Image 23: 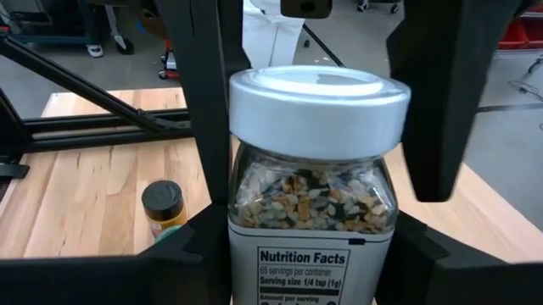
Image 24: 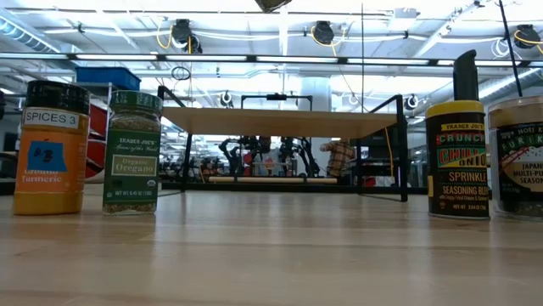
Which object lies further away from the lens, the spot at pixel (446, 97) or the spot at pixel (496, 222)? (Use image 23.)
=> the spot at pixel (496, 222)
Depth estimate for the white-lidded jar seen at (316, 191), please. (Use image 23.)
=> 2.5 inches
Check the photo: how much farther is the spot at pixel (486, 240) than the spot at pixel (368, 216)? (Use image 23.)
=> 8.7 inches
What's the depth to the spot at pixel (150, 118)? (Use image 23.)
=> 20.2 inches
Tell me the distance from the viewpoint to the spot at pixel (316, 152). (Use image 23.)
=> 2.3 inches
